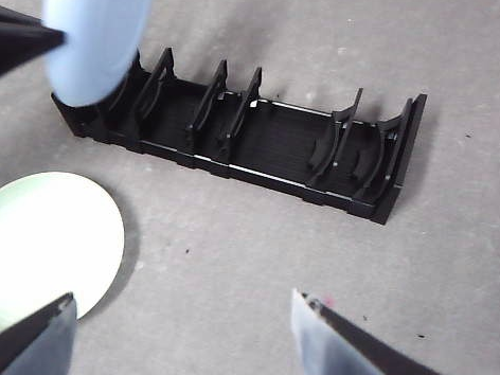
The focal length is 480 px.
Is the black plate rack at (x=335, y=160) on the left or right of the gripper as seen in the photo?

Right.

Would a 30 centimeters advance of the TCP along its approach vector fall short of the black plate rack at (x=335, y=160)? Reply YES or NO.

YES.

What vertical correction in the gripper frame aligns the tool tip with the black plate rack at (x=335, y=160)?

6.1 centimeters down.

